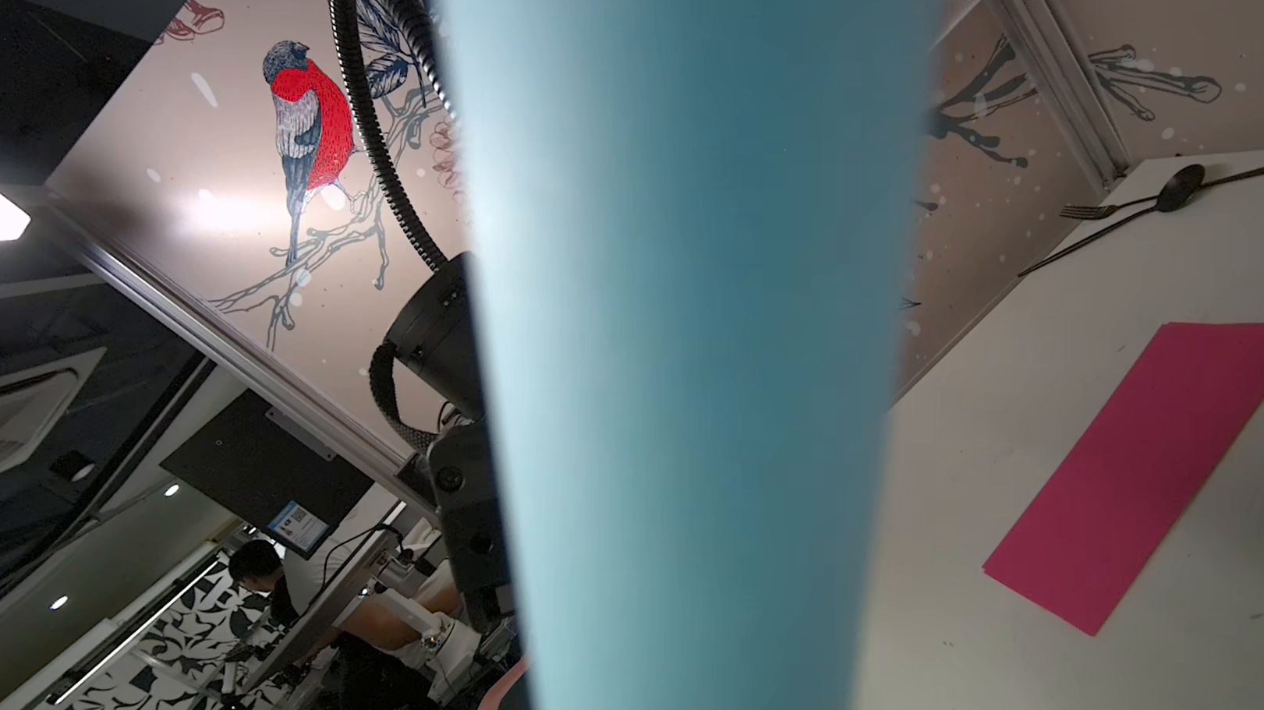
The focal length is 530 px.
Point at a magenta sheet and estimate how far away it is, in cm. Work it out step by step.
Location: (1069, 559)
Opposite edges: (1037, 603), (1236, 324)
Apparent size = √((1236 − 1037)² + (603 − 324)²) = 343 px
True size ≈ 29.7 cm
Distance = focal length × true size ÷ apparent size = 530 × 29.7 ÷ 343 = 45.9 cm
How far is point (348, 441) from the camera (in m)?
0.720
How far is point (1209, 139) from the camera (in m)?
0.641
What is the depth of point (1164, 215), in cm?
61.8
